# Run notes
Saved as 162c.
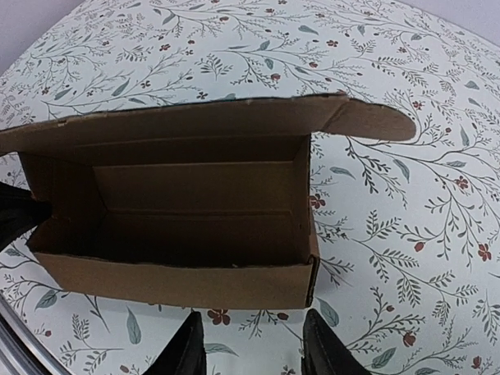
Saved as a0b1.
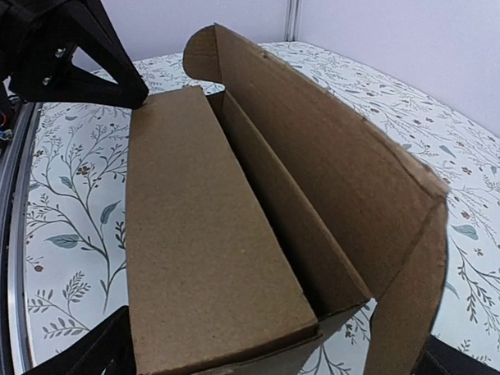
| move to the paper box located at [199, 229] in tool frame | Left by 2 cm, up by 3 cm, forward by 1 cm |
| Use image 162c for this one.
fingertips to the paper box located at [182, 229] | 14 cm |
